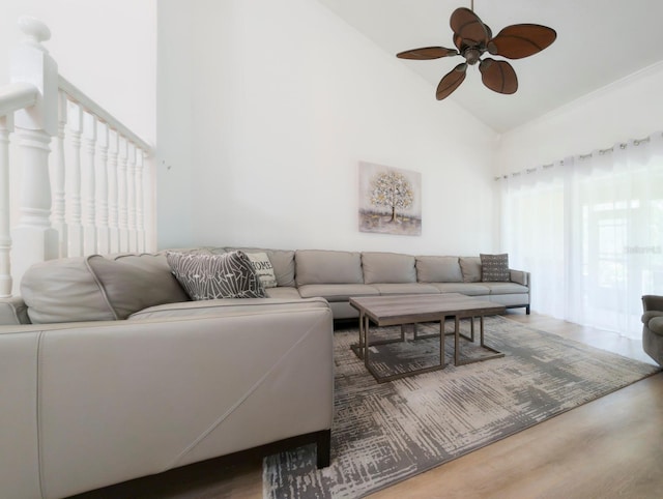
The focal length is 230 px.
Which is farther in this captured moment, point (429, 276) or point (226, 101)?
point (429, 276)

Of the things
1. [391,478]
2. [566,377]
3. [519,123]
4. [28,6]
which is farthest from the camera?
[519,123]

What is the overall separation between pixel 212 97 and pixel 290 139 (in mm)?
927

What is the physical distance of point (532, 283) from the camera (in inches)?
134

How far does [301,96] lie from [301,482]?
11.5ft

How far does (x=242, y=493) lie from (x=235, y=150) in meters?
2.88

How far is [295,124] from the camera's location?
9.62 feet

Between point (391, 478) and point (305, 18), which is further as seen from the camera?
point (305, 18)

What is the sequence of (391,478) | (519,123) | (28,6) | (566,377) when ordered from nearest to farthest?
(391,478) → (566,377) → (28,6) → (519,123)

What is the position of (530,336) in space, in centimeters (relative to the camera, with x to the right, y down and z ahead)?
(195, 85, 227)

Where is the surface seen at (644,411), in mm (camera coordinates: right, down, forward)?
(1665, 862, 1234)

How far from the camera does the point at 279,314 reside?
2.55ft

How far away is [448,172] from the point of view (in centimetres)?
379

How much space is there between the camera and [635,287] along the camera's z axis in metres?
2.41

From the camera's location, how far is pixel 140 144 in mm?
1873

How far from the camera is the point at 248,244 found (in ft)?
9.25

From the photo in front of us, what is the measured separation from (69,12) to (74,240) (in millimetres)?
2496

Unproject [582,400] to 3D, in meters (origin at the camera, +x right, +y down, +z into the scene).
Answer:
(1.42, 0.85, 1.31)

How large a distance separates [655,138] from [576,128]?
806 millimetres

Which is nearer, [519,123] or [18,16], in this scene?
[18,16]

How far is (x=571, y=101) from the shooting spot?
9.78 feet

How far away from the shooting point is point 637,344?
217 cm

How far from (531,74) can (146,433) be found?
4.42m
